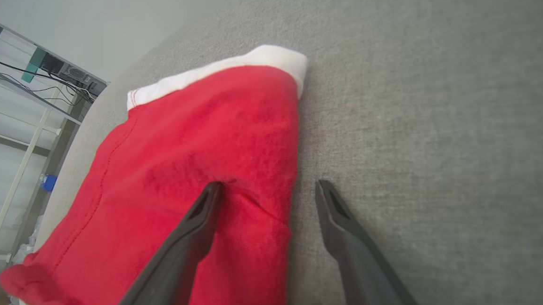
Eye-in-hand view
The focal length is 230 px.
the red cloth at pixel 190,157 observed depth: 115 millimeters
closer to viewer the surface at 300,153 vs the surface at 188,44: The surface at 300,153
the surface at 98,20 vs the surface at 483,30 depth delta: 618 millimeters
nearer to lens (the surface at 335,271 / the surface at 324,95): The surface at 335,271
measured depth of the surface at 456,250: 66 millimeters
the surface at 456,250 → the red cloth at pixel 190,157 length: 110 millimeters
real distance the surface at 98,20 to the surface at 300,153: 902 millimeters
